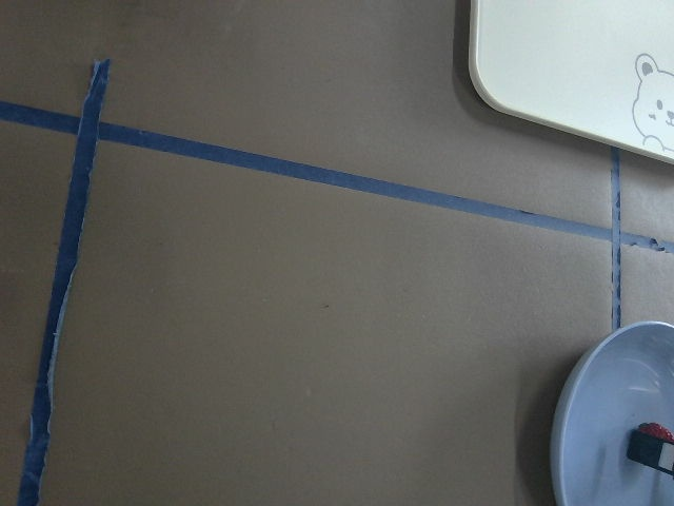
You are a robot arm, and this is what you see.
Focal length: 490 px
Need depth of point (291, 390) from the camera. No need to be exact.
29 cm
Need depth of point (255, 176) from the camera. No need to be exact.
30 cm
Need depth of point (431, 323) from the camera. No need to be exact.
33 cm
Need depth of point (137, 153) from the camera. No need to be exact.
27 cm
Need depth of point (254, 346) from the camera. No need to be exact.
28 cm
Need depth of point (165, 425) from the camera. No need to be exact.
26 cm
